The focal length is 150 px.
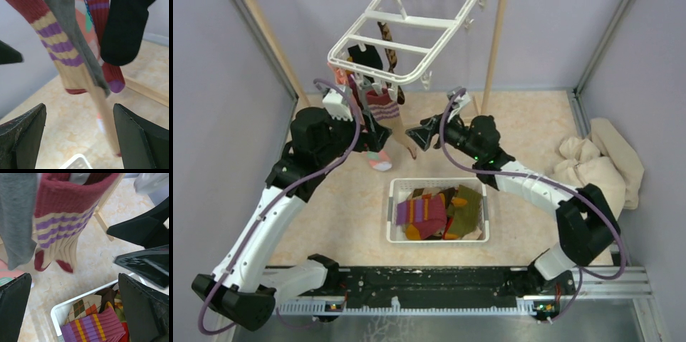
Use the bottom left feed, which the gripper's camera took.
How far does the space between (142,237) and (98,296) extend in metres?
0.240

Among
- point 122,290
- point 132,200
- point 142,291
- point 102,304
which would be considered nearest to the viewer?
point 142,291

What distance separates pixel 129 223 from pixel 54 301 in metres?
0.311

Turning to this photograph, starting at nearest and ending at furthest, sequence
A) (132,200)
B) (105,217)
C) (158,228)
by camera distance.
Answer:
(158,228)
(105,217)
(132,200)

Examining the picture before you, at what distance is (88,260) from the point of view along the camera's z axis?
53.1 centimetres

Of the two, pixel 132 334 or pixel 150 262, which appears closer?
pixel 132 334

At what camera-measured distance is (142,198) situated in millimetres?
774

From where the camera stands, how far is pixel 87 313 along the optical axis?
0.417 m

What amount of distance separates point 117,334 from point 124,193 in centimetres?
61.5

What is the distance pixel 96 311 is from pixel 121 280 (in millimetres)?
308

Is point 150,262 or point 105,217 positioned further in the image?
point 105,217

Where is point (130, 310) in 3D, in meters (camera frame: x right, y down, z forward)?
(0.035, 0.040, 0.118)

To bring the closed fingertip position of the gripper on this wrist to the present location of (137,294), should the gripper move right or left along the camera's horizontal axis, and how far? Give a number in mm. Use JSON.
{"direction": "right", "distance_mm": 46}

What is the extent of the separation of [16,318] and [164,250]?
0.171 meters

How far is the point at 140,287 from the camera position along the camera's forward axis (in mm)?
107

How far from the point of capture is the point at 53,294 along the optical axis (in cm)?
44.7

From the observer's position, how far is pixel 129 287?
12.2 centimetres

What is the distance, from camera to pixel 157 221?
0.808ft

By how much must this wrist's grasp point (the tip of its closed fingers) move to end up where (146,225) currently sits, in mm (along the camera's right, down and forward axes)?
(108, -71, 100)

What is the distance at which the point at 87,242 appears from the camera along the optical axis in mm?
560

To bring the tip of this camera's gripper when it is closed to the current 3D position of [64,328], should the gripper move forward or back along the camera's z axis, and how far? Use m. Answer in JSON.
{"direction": "forward", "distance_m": 0.250}

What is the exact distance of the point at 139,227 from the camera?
0.825 feet

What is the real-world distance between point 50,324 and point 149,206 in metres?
0.693

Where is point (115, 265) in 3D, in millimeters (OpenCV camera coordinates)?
(113, 30, 563)

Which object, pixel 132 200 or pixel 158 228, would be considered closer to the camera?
pixel 158 228

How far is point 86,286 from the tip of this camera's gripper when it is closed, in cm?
35.3

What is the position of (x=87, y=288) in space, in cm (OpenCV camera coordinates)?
(0.8, 9.9, 49.2)
